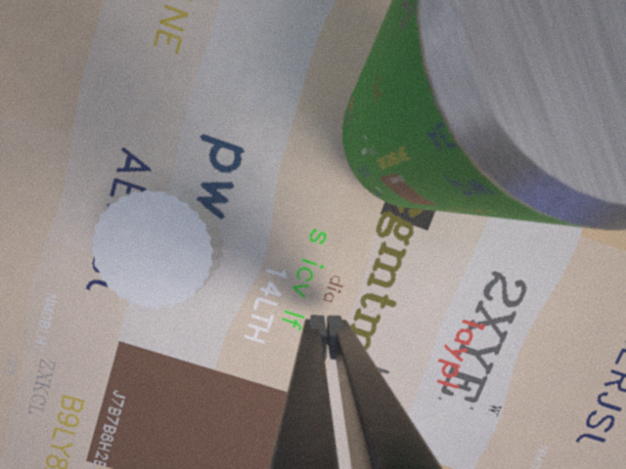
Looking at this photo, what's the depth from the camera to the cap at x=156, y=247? about 13.8 cm
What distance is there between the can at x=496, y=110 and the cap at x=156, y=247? about 14.0 cm
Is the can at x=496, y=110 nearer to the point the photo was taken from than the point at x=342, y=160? yes
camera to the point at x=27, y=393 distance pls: about 16.5 cm
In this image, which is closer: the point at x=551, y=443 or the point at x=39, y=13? the point at x=39, y=13
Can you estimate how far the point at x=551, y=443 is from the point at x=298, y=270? about 18.2 cm
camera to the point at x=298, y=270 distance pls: about 15.8 cm
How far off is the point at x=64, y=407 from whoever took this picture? about 16.6 cm
